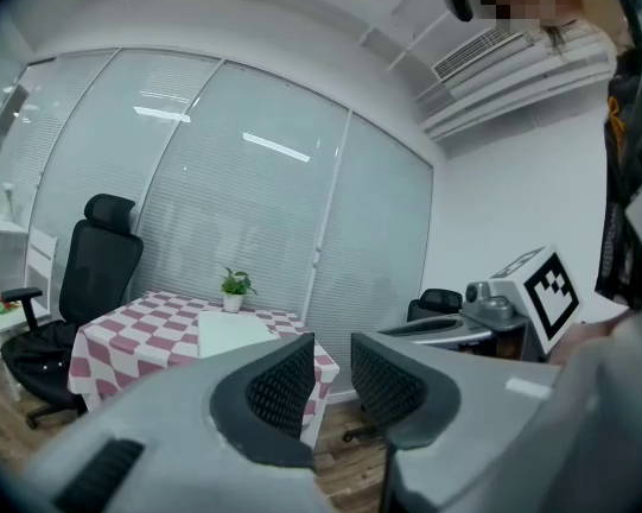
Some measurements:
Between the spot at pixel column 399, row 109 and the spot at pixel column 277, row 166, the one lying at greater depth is the spot at pixel column 399, row 109.
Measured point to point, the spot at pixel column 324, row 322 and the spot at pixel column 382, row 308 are 533 mm apart.
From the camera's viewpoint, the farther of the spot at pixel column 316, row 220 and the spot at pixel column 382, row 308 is the spot at pixel column 382, row 308.
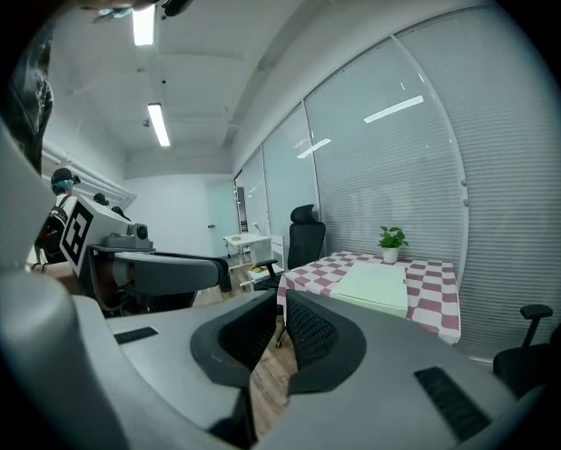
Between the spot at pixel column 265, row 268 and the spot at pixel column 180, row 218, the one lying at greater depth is the spot at pixel column 180, row 218.
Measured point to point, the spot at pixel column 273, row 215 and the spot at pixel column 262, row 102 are 2075 mm apart.
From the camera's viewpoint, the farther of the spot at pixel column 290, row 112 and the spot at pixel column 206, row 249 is the spot at pixel column 206, row 249.
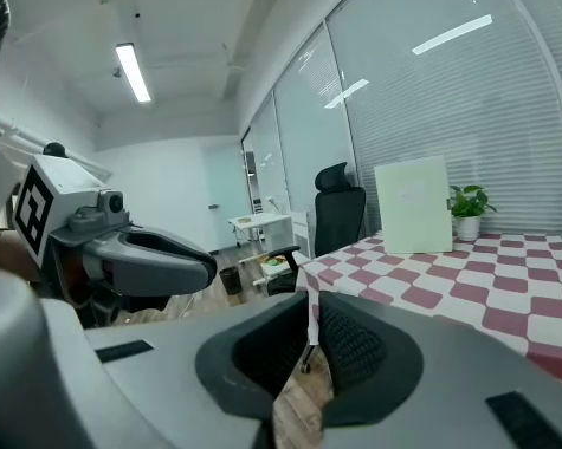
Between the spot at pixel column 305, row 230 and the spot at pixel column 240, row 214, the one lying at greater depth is the spot at pixel column 240, row 214.
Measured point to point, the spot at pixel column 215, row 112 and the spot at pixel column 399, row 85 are 3989 mm apart.
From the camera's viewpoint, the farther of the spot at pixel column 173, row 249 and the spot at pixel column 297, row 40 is the spot at pixel column 297, row 40.
